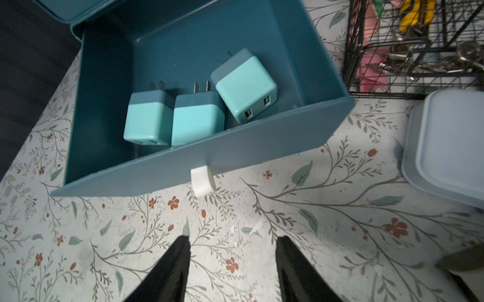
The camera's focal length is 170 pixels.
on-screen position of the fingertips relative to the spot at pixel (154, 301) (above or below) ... Above
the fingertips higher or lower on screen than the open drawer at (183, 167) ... Lower
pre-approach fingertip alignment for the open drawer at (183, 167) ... Left 37 mm, up 25 mm
